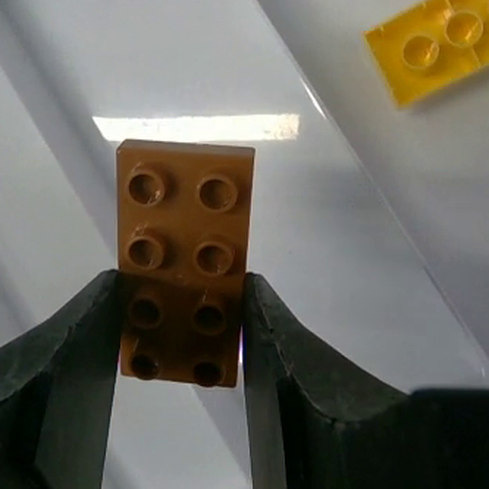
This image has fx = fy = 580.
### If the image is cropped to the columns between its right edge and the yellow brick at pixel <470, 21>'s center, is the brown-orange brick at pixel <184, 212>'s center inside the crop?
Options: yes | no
no

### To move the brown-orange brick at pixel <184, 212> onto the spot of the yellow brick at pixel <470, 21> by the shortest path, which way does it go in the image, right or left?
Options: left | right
right

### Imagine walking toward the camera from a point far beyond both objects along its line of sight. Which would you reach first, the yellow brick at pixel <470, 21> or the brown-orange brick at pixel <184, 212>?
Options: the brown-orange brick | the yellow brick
the yellow brick

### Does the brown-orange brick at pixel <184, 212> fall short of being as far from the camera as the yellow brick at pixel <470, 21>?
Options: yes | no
yes

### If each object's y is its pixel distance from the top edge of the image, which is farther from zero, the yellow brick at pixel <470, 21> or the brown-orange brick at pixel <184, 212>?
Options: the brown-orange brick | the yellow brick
the brown-orange brick

